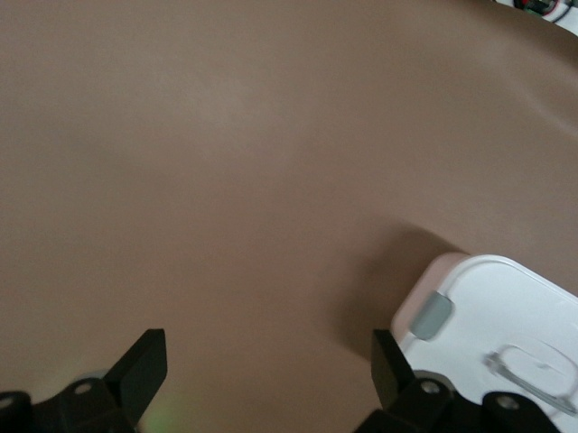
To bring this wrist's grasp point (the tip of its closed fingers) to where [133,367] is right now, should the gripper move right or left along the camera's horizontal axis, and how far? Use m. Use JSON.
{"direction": "left", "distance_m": 0.045}

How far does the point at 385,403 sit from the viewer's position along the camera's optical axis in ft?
0.43

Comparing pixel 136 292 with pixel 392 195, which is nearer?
pixel 392 195

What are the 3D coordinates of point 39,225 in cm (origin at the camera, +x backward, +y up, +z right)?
(-68.2, -0.9, -49.6)

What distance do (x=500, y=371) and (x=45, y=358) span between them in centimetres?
83.6

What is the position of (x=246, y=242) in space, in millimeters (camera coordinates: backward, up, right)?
(-640, -40, -83)

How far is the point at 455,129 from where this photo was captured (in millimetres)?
579

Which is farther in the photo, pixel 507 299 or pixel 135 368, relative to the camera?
pixel 507 299

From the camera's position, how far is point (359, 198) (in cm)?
60.9

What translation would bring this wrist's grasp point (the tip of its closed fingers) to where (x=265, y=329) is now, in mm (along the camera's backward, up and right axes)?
(-492, -143, -40)

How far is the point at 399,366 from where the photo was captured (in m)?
0.12

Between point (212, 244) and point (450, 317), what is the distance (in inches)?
16.19

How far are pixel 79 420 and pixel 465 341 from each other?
50.2 centimetres

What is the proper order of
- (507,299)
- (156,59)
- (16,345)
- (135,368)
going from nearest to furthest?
(135,368) → (507,299) → (156,59) → (16,345)

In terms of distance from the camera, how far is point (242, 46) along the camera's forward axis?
599 mm

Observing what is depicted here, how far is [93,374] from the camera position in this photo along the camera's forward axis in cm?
69.4

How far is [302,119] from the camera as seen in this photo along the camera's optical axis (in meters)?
0.60

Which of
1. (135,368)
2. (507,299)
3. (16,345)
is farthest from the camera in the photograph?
(16,345)

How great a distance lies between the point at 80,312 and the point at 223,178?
0.40 metres

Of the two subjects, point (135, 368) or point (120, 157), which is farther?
point (120, 157)

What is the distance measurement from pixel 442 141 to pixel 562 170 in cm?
19.8

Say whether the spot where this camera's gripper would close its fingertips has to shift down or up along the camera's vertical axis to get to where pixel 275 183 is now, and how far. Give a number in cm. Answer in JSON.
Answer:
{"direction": "up", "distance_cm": 12.7}

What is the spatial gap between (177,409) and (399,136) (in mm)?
673

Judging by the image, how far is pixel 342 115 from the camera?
1.951 feet

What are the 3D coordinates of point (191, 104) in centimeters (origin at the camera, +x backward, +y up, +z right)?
(-62.1, 20.7, -17.9)

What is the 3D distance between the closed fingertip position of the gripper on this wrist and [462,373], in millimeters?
434

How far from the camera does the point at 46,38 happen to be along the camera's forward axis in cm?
63.5
